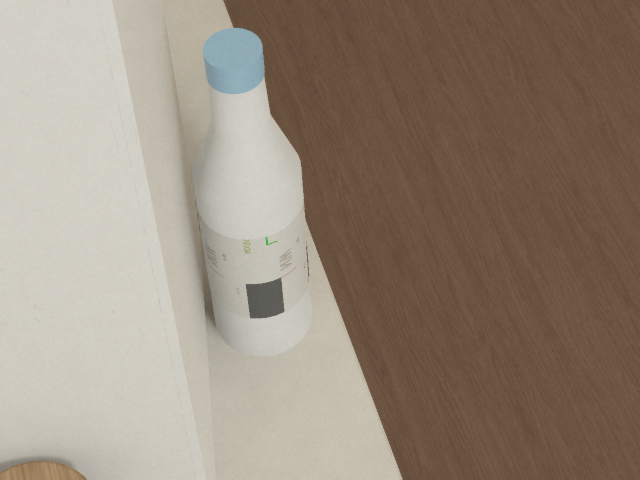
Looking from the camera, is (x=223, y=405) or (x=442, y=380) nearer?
(x=223, y=405)

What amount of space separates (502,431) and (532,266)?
24.2 cm

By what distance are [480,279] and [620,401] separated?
0.771 feet

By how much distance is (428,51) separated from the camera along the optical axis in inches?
83.58

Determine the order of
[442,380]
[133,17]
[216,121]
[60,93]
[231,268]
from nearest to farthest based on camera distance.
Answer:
[60,93]
[133,17]
[216,121]
[231,268]
[442,380]

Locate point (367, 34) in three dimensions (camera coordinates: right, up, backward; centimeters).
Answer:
(6.7, 29.1, -214.9)

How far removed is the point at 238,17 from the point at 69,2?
1.687 meters

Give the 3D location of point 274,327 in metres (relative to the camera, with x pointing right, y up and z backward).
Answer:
(-0.027, -0.052, -0.899)

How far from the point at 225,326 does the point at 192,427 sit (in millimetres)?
180

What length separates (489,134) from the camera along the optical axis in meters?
2.022

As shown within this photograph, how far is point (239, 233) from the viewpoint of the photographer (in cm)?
82.7

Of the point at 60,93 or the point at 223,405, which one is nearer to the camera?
the point at 60,93

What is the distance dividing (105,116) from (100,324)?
13.1 centimetres

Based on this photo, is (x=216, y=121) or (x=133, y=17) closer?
(x=133, y=17)

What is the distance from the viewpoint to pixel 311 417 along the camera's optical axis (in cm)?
89.3

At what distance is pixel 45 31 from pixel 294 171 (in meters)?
0.313

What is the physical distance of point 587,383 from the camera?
5.823 feet

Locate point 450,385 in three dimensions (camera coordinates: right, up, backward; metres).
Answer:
(0.153, -0.171, -1.780)

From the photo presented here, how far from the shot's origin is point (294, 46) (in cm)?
213.9

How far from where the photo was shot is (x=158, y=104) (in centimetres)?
70.2

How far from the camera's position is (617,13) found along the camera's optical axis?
7.072 ft

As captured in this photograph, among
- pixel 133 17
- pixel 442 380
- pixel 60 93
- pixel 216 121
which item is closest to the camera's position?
pixel 60 93

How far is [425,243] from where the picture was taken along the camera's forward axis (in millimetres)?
1913
